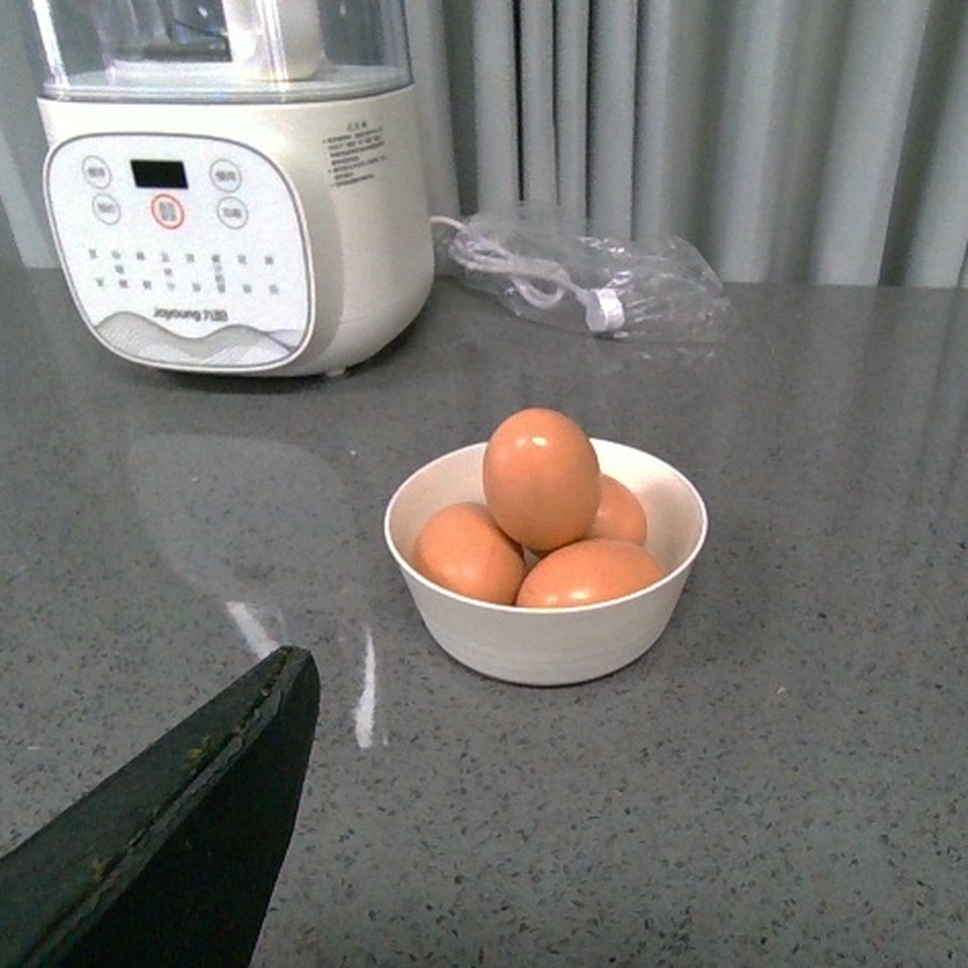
**In order to align with the white bowl seen at (x=547, y=619), should the arm translate left or right?**
Confirmed: left.

**Would the white bowl seen at (x=547, y=619) remain out ahead of the end effector after it moves 300 millimeters forward?**
no

**How far left or right should I steer the arm to line up with the top egg seen at (x=543, y=477)?**
About 16 millimeters to the left.

